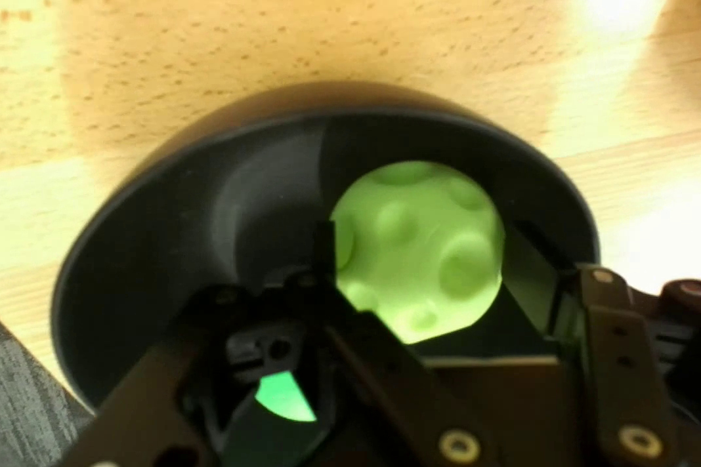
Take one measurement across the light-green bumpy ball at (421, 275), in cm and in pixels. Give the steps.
Real size ~ 5.9 cm
Edge pixels: (411, 161), (428, 339)
Size in pixels = sqrt((428 - 411)**2 + (339 - 161)**2) = 179 px
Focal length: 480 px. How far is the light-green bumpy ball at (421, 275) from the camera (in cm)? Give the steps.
Depth = focal length * real size / size in pixels = 480 * 5.9 / 179 = 15.8 cm
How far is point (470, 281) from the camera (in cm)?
15.5
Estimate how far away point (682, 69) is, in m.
0.181
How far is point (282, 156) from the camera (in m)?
0.180
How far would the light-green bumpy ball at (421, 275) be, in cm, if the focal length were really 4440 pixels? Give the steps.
Depth = focal length * real size / size in pixels = 4440 * 5.9 / 179 = 146.3 cm
